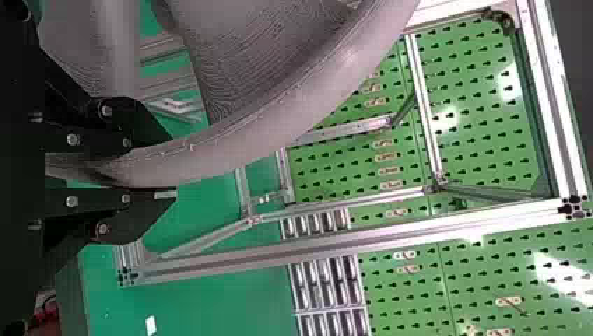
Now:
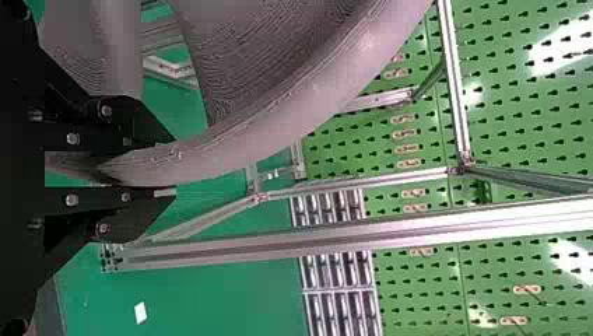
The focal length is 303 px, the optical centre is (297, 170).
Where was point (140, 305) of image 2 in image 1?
[150, 319]
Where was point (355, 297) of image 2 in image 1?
[347, 316]
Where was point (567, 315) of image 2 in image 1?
[547, 325]
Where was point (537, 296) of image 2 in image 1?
[518, 307]
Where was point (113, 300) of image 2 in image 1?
[129, 312]
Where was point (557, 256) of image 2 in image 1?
[532, 268]
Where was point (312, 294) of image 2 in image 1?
[305, 315]
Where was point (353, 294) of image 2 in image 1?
[344, 313]
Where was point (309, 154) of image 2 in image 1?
[298, 179]
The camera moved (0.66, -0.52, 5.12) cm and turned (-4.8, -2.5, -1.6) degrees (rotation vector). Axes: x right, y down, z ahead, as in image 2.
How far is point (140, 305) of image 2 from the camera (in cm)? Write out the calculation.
Match in image 1: (150, 319)
Lens distortion: small
Corrected for the turn = (150, 319) rotated by (4.8, 2.5, 1.6) degrees = (167, 282)
Disparity in x = 167 − 140 = 27 px
Pixels from centre = 167 − 297 = -130 px
Depth = (focal length × move right − pixels from centre × move ahead) / disparity = (303 × 0.66 − (-130) × 5.12) / 27 = (199.98 − (-665.6)) / 27 = 865.58 / 27 = 32.1 cm
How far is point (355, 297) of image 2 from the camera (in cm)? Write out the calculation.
Match in image 1: (347, 316)
Lens distortion: small
Corrected for the turn = (347, 316) rotated by (4.8, 2.5, 1.6) degrees = (355, 288)
Disparity in y = 288 − 297 = -9 px, too small to triangulate
Depth by eye ≈ 90.7 cm
